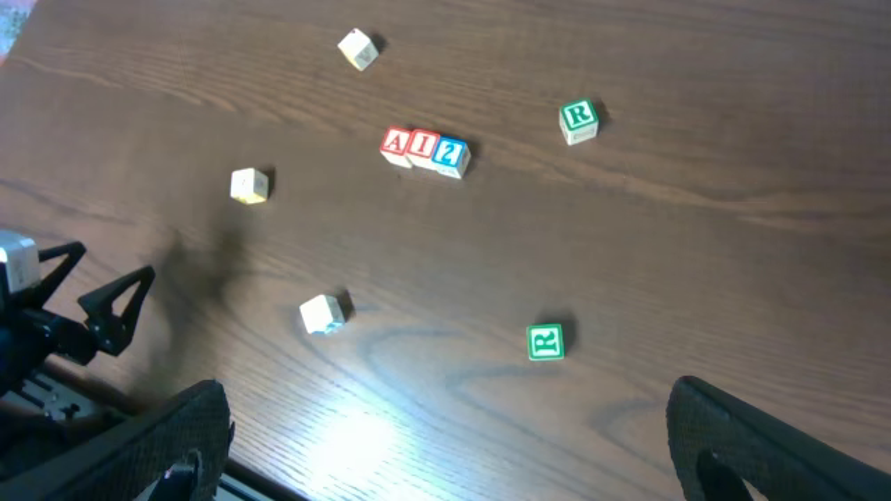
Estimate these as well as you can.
fingers to the block at x=579, y=120 forward along the gripper's axis: 38 cm
the block at x=579, y=120 side relative to gripper (left/right): Right
gripper tip distance to the plain white cube at x=320, y=311: 39 cm
